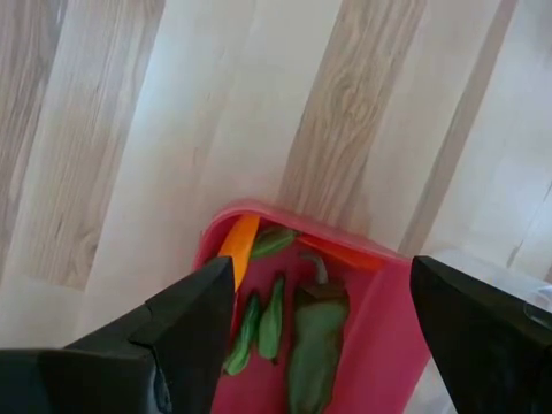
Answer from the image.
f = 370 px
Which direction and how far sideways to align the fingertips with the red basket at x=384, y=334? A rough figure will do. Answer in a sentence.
To be in line with the red basket at x=384, y=334, the fingertips should slide 0.05 meters right.
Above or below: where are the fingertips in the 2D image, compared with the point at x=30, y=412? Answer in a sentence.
The fingertips appear above the point at x=30, y=412 in the 2D image.
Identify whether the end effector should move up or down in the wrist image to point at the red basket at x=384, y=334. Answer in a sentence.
To aim directly at the red basket at x=384, y=334, the end effector must shift, in its own camera frame, down.
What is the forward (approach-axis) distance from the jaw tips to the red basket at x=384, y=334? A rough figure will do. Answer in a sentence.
The forward offset of the red basket at x=384, y=334 from the gripper's fingertips along the tool axis is 0.08 meters.
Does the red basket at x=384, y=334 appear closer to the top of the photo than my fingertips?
No.
